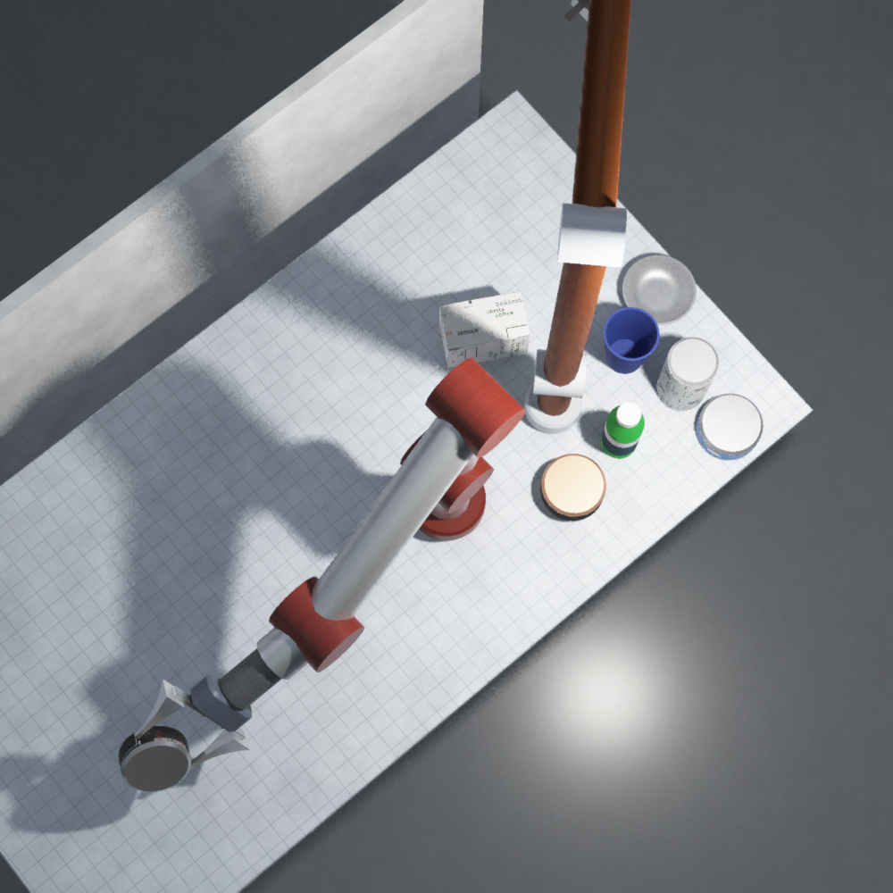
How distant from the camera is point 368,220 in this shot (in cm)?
240.7

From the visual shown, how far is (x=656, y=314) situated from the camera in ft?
7.762

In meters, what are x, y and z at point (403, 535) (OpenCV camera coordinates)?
(-0.050, 0.102, 2.007)

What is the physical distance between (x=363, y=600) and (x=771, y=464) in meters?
1.140

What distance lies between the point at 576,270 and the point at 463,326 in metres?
0.548

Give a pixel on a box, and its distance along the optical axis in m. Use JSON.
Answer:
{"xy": [484, 329], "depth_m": 2.283}

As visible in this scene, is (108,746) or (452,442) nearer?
(452,442)

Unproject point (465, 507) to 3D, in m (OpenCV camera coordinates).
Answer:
(0.025, 0.079, 2.250)

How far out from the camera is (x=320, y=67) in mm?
2222

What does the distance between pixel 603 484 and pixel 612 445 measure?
53 mm

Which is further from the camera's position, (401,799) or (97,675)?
(401,799)

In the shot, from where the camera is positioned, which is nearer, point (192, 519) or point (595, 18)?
point (595, 18)

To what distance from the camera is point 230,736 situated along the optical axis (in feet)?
7.002

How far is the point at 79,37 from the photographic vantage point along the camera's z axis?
3180 mm

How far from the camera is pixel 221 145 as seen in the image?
86.35 inches

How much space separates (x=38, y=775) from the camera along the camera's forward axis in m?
2.209

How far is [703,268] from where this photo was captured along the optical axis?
3.066m

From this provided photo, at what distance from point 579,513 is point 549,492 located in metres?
0.047
